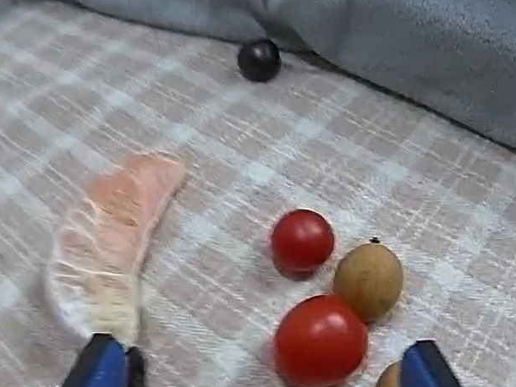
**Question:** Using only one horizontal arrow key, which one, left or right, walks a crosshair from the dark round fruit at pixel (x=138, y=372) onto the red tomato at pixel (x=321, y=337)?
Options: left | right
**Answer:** right

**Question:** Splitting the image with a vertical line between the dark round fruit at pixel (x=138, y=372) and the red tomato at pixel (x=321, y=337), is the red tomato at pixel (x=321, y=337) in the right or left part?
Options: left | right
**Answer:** right

